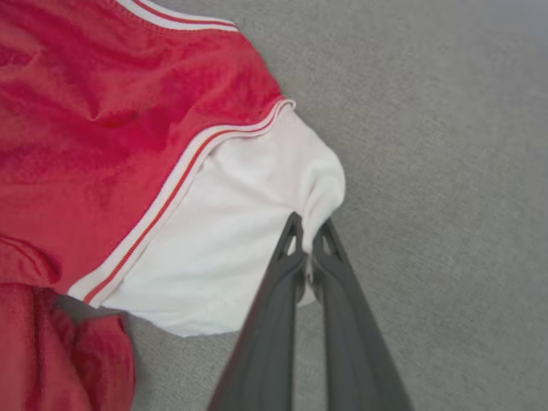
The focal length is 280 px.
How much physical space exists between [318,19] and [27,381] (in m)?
0.29

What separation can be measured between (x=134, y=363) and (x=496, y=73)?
1.081ft

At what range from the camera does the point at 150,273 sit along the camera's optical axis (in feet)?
0.53

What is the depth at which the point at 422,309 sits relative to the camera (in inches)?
6.79

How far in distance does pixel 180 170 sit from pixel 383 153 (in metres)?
0.13

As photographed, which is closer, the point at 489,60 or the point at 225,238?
the point at 225,238

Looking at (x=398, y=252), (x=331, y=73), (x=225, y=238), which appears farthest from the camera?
(x=331, y=73)

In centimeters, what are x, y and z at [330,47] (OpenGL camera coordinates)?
(4.2, 11.8, -20.1)

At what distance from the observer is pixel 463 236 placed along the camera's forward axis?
175 millimetres

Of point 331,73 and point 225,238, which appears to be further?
point 331,73

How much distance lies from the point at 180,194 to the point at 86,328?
10.5 cm

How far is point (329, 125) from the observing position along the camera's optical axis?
0.19m

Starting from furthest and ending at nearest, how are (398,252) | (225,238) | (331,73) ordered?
1. (331,73)
2. (398,252)
3. (225,238)

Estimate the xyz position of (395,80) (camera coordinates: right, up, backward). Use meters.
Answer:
(0.089, 0.092, -0.194)

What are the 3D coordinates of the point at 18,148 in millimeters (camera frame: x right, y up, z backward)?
(-159, 35, -183)

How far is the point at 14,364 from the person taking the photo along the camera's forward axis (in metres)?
0.15

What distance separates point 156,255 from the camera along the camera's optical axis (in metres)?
0.16

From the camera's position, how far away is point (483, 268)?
17.2cm

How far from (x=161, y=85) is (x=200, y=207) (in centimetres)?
9.0

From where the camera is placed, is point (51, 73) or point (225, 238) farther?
point (51, 73)

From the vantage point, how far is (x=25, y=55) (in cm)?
18.9

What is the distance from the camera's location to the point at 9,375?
15.3 cm

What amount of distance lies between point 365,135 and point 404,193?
0.05 m
